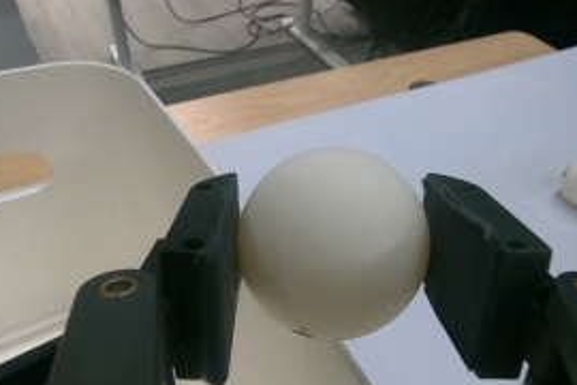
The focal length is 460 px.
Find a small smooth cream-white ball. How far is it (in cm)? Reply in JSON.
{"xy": [334, 236], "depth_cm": 9.6}
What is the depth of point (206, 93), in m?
1.713
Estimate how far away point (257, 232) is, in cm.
10.2
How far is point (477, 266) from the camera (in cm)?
8.6
